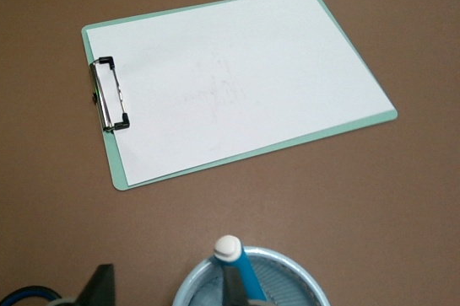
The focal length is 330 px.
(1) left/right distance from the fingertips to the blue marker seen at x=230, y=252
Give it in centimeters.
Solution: right by 3.0 centimeters
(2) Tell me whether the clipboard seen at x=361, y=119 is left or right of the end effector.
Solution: right
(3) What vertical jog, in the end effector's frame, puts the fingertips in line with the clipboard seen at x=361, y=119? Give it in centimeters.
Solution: up by 8.7 centimeters
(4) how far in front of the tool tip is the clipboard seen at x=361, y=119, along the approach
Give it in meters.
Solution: 0.192 meters
